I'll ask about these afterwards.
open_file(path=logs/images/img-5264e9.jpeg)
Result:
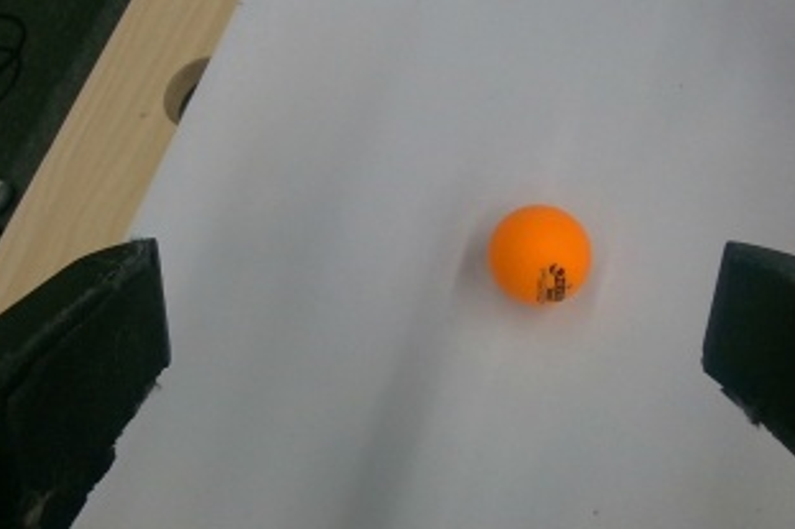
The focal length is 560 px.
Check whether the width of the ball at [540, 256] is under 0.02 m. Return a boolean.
False
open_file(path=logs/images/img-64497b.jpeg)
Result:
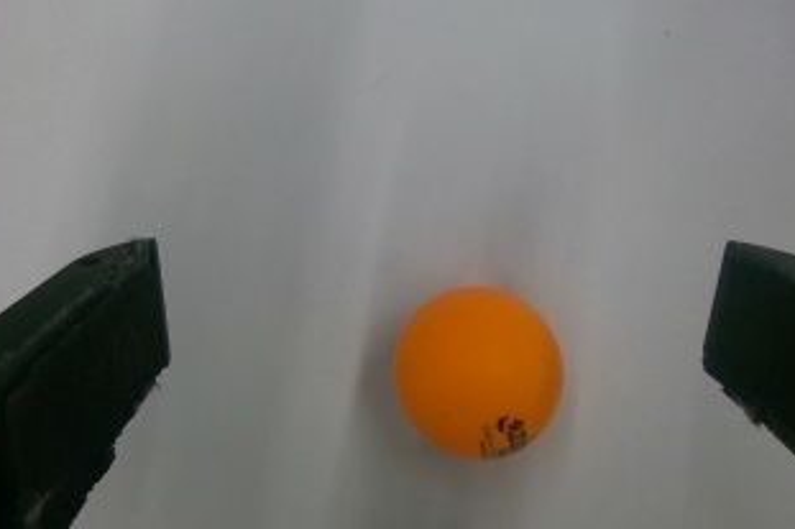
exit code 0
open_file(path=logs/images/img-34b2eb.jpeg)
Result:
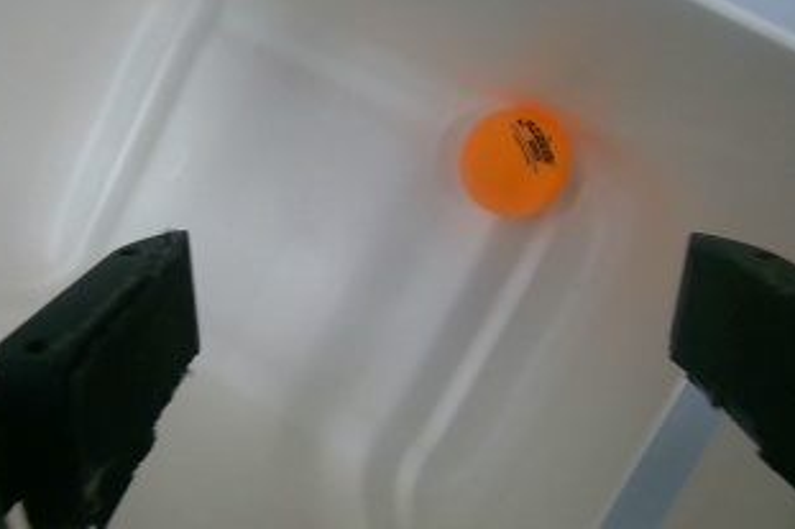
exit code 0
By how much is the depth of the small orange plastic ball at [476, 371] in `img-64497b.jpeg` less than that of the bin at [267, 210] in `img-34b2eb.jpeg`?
0.131 m
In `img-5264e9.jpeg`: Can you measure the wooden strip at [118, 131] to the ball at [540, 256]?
Around 0.267 m
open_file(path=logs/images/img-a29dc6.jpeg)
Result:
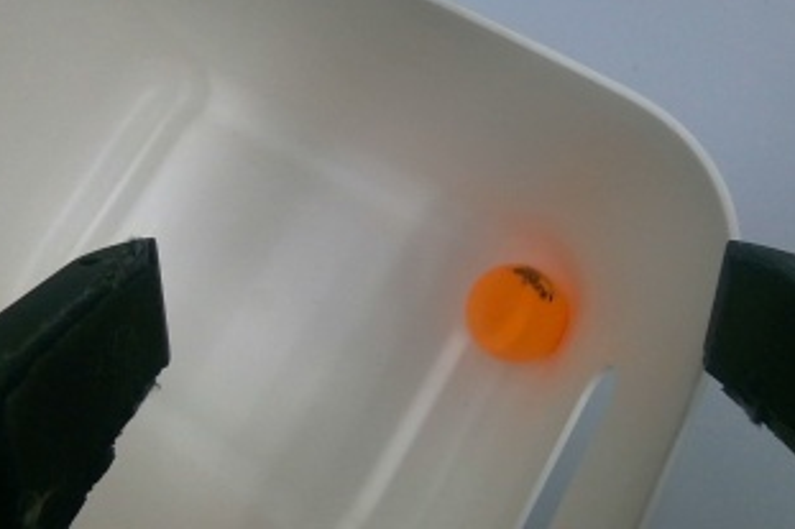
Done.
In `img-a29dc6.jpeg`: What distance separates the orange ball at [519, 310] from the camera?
Around 0.232 m
